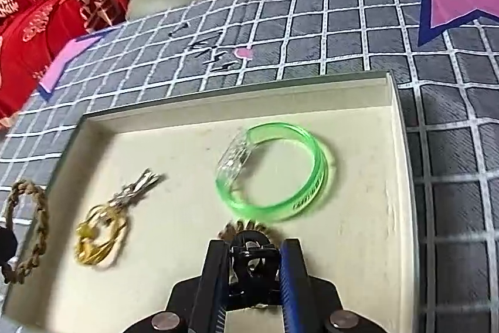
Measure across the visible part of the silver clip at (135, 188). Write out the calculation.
Physical span ≈ 4.4 cm
Endpoints: (113, 207), (155, 173)
Apparent span = √((155 - 113)² + (207 - 173)²) = 54 px
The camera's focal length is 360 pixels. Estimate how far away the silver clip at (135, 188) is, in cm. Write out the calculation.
Depth = focal length · physical span / apparent span = 360 · 4.4 / 54 = 29.3 cm
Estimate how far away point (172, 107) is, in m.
0.30
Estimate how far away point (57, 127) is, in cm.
40.5
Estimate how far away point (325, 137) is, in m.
0.26
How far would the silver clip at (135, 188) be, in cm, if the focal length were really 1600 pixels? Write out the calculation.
Depth = focal length · physical span / apparent span = 1600 · 4.4 / 54 = 130.4 cm
